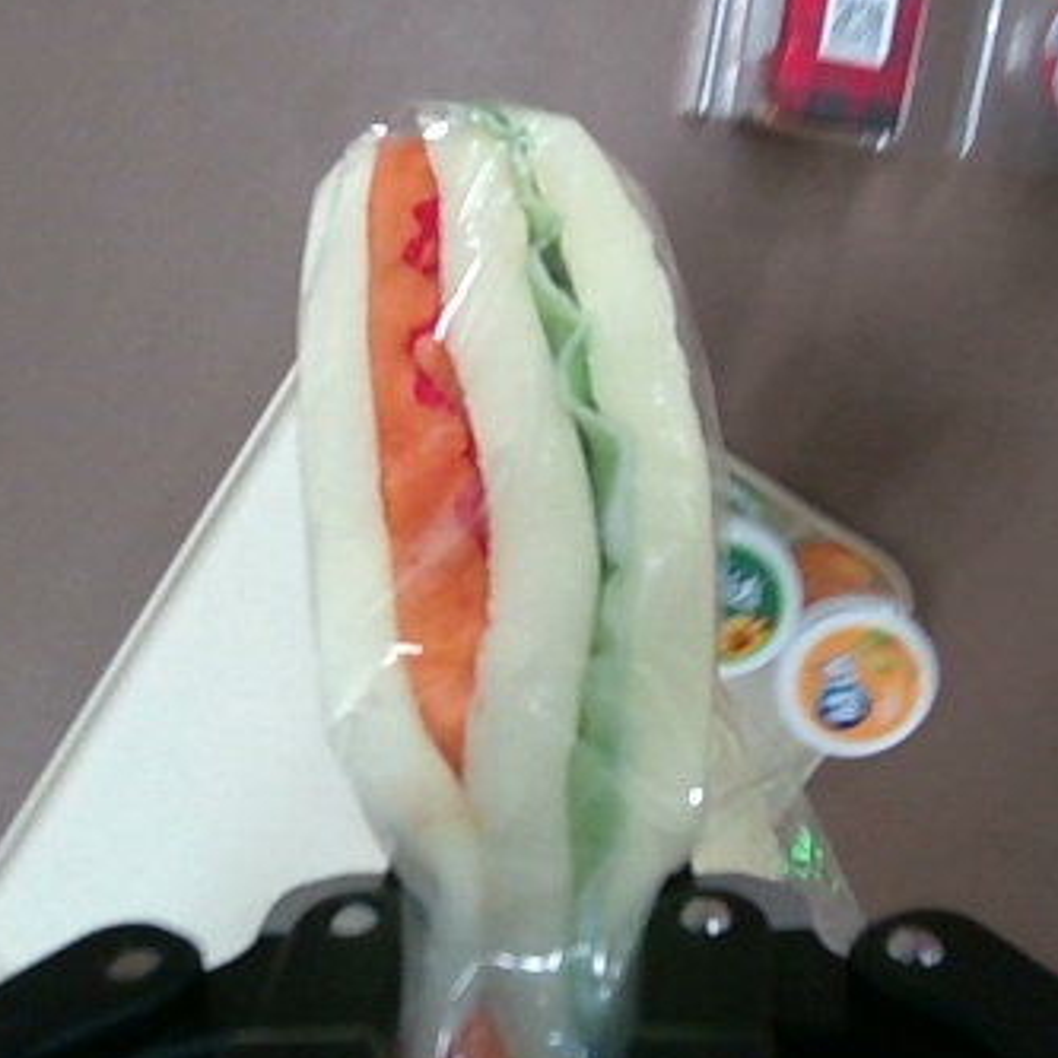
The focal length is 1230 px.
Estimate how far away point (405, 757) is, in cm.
12.5
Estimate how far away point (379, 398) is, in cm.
14.3
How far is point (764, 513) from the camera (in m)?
0.48
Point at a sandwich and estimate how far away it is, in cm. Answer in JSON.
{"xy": [503, 408], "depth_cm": 13.8}
